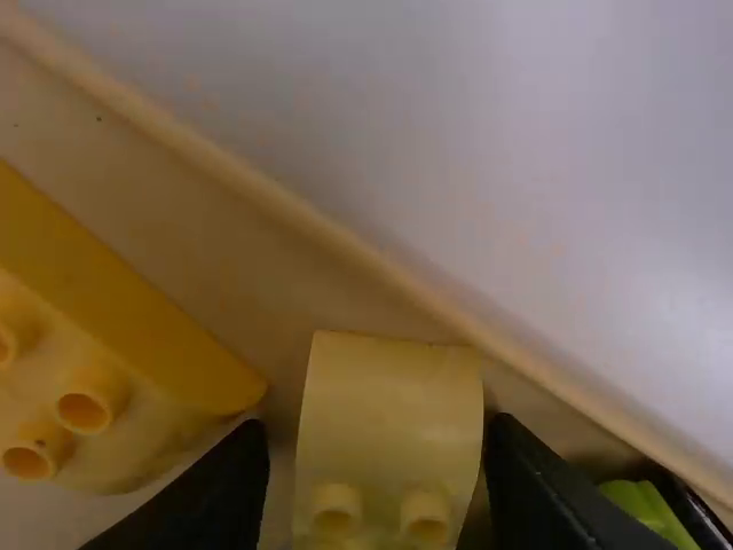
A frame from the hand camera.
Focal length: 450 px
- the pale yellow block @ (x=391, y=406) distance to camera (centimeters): 7.4
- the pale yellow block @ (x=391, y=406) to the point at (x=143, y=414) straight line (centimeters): 4.1
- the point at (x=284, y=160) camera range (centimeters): 7.8
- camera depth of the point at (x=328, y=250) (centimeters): 8.1
